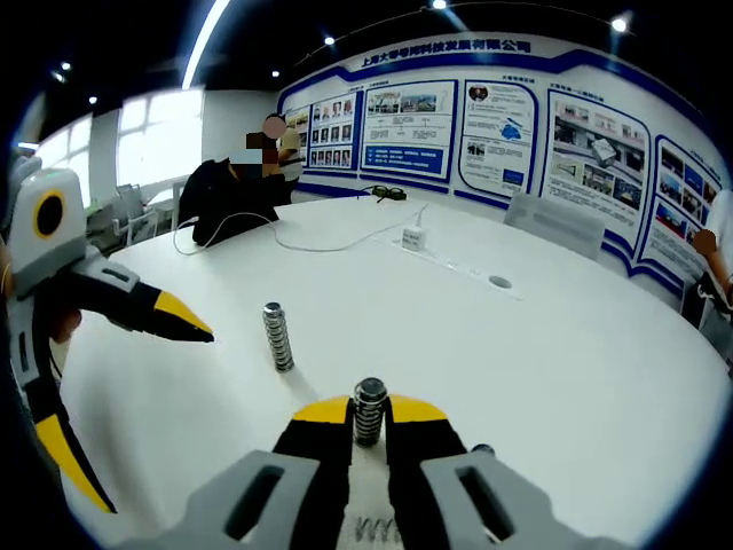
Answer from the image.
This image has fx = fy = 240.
Prompt: Estimate how far the spot at pixel column 443, row 296 lies from the white power strip @ column 458, row 261 in the physical scene. Answer in a sentence.
Response: The white power strip @ column 458, row 261 and the spot at pixel column 443, row 296 sit about 13.7 centimetres from each other.

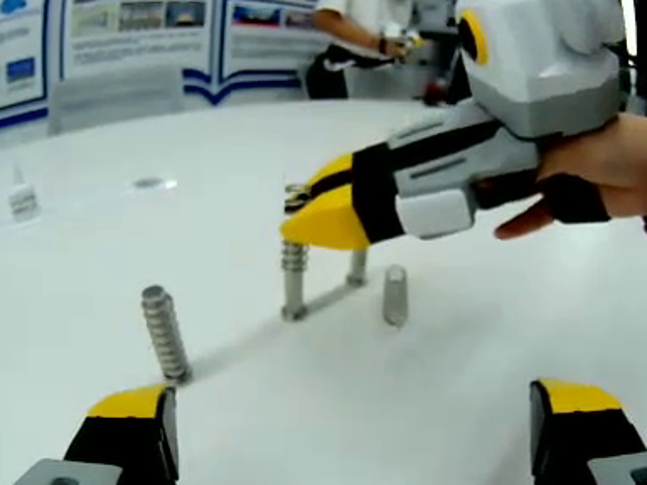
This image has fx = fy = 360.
Prompt: Estimate how far the pin @ column 295, row 278 lies from the spot at pixel column 132, row 292 in the physical scene. Answer in a sentence.
Response: The spot at pixel column 132, row 292 and the pin @ column 295, row 278 sit about 12.8 centimetres from each other.

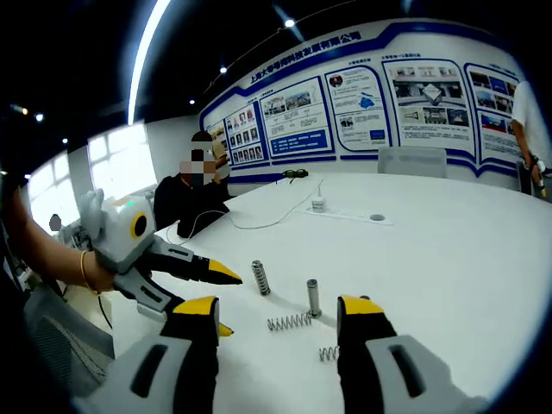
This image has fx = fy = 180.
Prompt: Estimate how far the small spring @ column 329, row 354 lies from the person @ column 194, row 203 in the physical scene. Answer in a sentence.
Response: The person @ column 194, row 203 and the small spring @ column 329, row 354 sit about 56.9 centimetres from each other.

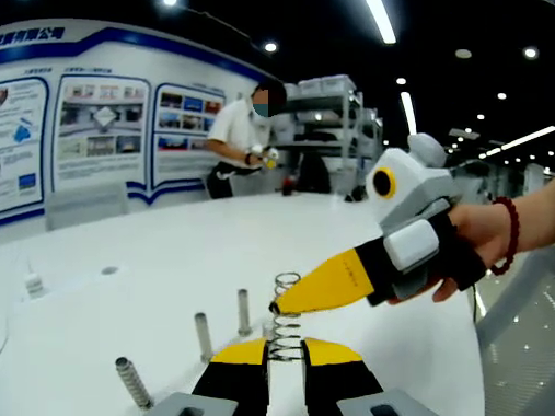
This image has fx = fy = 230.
Prompt: Estimate how far the spot at pixel column 116, row 118 lies from the spot at pixel column 204, row 84 in the physical scene. Answer in a sentence.
Response: The spot at pixel column 204, row 84 and the spot at pixel column 116, row 118 sit about 113.4 centimetres from each other.

